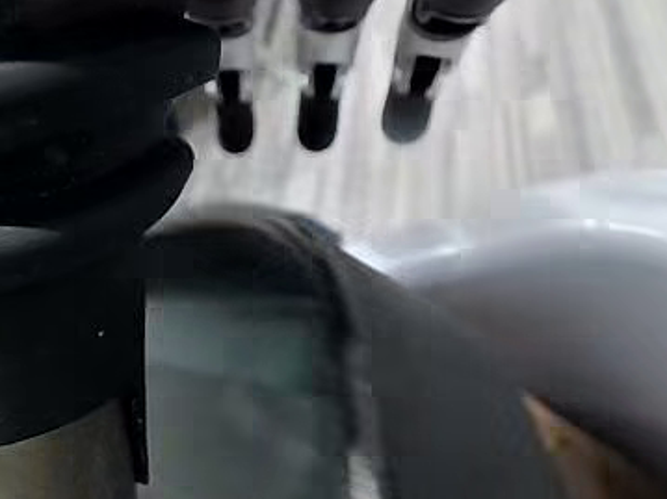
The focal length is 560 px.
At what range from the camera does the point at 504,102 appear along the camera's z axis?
0.882m

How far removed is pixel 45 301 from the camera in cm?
6.0

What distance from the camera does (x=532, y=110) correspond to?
2.760ft

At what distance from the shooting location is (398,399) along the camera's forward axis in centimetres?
9.1

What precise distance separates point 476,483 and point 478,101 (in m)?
0.884

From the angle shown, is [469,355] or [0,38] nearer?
[0,38]

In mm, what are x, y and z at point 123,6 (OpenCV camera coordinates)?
(-20, -24, 51)

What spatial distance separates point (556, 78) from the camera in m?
0.841

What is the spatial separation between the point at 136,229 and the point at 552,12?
983mm

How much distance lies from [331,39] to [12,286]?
4.86 inches

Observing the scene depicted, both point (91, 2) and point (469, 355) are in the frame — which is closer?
point (91, 2)

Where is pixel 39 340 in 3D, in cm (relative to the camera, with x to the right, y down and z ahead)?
(-3.4, 1.1, 6.2)

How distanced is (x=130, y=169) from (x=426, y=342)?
64 mm

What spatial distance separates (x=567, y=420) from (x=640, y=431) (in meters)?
0.018

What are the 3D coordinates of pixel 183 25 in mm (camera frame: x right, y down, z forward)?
(-17, -26, 61)

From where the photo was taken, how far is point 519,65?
0.897 meters

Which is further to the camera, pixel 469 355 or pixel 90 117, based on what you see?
pixel 469 355

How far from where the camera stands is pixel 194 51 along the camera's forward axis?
63 mm

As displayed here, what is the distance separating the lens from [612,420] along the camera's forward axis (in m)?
0.179

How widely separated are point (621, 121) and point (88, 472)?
0.788m

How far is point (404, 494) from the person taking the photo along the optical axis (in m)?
0.083
